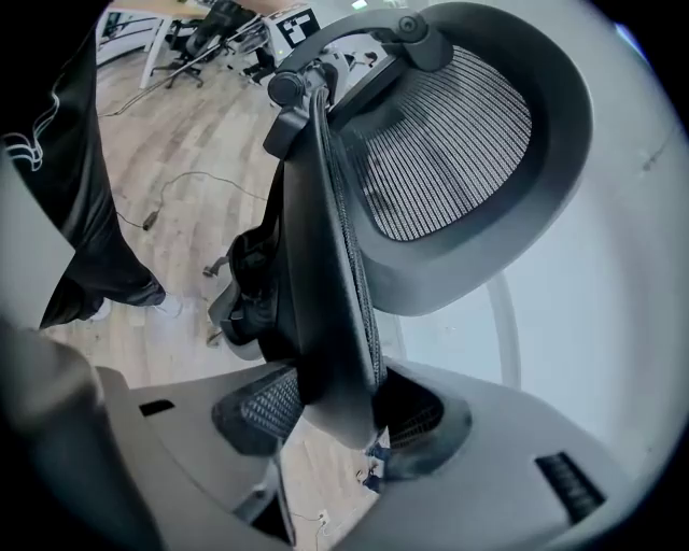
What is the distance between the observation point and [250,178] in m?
1.15

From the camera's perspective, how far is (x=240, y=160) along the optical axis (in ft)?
3.60

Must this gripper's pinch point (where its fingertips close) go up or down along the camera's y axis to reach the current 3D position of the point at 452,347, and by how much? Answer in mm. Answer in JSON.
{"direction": "down", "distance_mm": 595}

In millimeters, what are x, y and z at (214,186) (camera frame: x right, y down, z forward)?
(-917, -639, 888)

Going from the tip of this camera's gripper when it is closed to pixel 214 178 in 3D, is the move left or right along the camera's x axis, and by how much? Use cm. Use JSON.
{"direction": "left", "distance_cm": 93.7}

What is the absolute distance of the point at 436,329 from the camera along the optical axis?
138.9 cm

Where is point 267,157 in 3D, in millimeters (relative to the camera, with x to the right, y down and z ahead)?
(-785, -1222, 1361)

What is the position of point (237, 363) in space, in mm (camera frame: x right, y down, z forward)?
(-598, 486, 754)

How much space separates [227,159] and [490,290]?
8.132 ft

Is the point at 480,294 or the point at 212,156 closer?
the point at 212,156

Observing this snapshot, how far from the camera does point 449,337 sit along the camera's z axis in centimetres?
130.2

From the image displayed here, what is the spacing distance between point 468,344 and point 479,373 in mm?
296

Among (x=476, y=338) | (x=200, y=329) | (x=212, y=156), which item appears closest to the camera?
(x=200, y=329)

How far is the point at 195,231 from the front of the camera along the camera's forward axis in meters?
0.75

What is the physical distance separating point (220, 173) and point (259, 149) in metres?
0.66

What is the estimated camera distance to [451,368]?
1.23 metres

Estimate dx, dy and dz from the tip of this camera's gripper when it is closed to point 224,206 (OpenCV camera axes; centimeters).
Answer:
(-82.2, -54.3, 82.2)

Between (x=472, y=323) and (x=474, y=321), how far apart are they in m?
0.03

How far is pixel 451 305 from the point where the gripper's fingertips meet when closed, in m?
1.60

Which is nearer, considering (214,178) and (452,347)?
(214,178)

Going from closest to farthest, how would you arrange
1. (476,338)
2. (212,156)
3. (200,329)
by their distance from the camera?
(200,329), (212,156), (476,338)

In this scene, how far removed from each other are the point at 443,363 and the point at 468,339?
1.075 feet

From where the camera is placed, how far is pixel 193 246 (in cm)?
72.6

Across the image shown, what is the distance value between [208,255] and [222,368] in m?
0.64

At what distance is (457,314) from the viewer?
1.29 meters

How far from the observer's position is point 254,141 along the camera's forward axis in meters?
1.27
